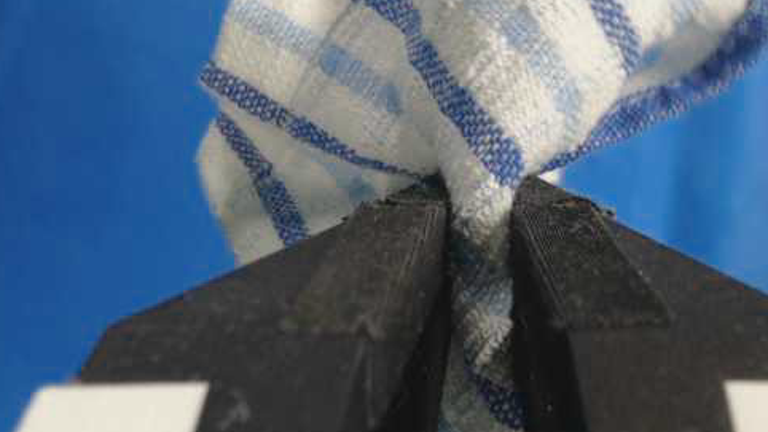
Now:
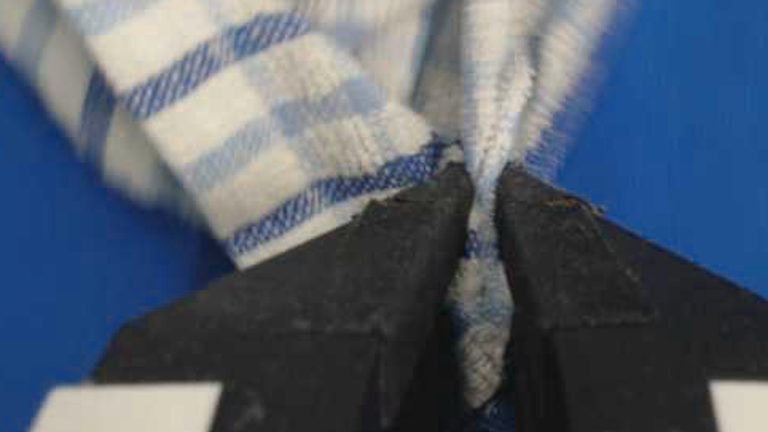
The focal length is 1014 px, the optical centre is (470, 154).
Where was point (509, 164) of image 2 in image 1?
moved
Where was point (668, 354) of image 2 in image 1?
on the gripper
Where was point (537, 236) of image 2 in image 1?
on the gripper
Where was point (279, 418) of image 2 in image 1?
on the gripper
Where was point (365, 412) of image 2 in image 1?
on the gripper
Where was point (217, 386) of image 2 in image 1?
on the gripper
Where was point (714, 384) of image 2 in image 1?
on the gripper
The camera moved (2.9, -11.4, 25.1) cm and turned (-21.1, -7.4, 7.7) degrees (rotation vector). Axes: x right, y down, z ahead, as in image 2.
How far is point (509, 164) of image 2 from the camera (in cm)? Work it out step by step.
In image 1: it moved, so can't triangulate
Depth ≈ 14.1 cm
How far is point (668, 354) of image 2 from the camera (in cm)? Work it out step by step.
In image 1: it moves with the camera, so can't triangulate
Depth ≈ 8.1 cm
